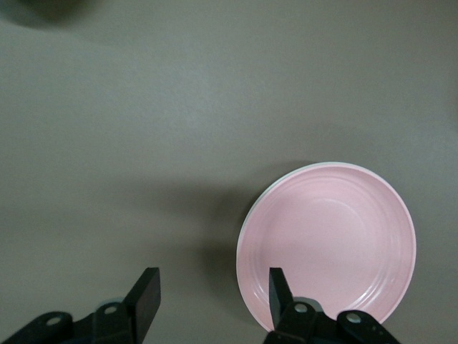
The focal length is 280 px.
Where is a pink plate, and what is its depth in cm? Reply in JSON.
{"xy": [330, 243], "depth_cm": 30.8}
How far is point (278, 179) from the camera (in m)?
0.298
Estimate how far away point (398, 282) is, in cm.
30.4
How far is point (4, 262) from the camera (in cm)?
28.8
